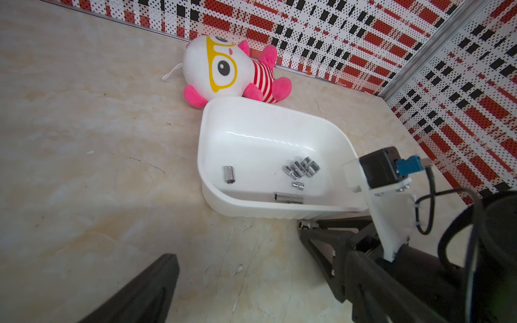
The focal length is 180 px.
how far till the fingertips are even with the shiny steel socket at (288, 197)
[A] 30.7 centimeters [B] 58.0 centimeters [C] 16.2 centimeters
C
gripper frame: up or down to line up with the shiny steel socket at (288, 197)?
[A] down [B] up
A
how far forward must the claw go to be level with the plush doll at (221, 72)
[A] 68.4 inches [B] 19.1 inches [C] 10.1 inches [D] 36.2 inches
C
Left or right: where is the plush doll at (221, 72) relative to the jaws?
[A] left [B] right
A
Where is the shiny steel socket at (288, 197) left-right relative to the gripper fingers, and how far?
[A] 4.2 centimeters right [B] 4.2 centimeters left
A
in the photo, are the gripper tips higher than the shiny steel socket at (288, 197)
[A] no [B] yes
A
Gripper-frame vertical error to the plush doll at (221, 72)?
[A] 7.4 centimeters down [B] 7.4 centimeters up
B
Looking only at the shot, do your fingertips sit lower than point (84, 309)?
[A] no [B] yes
A
